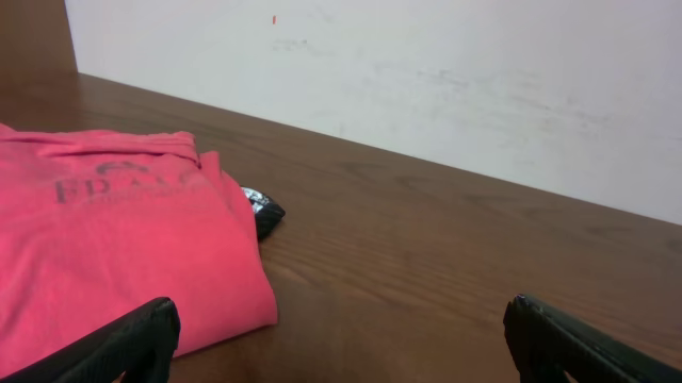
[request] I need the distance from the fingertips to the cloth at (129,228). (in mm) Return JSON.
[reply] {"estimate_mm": 217}
